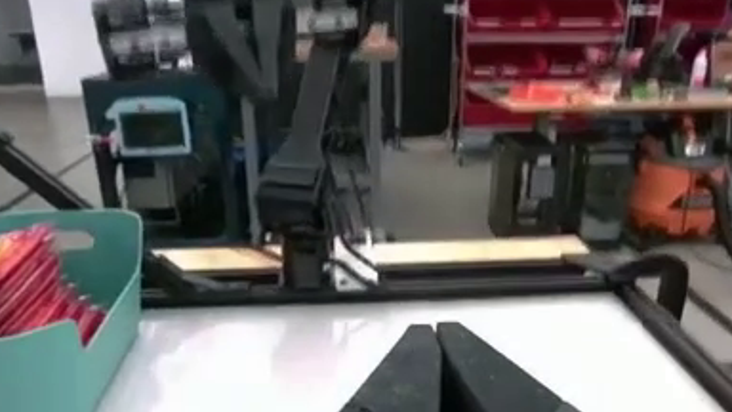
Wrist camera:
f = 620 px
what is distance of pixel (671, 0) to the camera The distance from the camera to pixel (671, 0) is 396 cm.
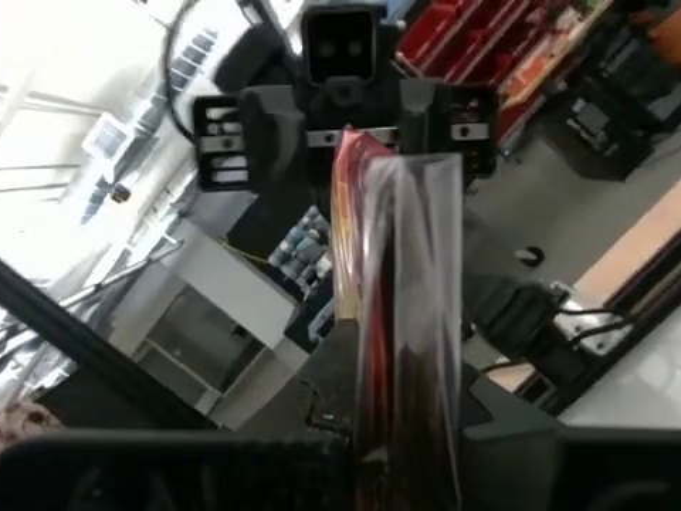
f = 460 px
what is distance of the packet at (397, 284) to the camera The distance from the camera to the packet at (397, 284) is 7 cm.
